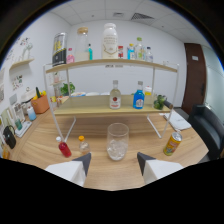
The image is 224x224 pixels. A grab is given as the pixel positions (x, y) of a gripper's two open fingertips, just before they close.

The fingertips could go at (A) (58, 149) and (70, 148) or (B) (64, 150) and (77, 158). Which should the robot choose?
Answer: A

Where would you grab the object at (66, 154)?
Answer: [[57, 153], [71, 145]]

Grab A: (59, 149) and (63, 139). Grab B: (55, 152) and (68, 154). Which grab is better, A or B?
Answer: A

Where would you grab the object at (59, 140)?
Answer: [[56, 146], [65, 141]]

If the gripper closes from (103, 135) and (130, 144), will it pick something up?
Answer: Yes

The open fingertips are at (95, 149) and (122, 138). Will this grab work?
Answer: No

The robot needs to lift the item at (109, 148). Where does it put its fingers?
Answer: [[104, 136], [131, 137]]

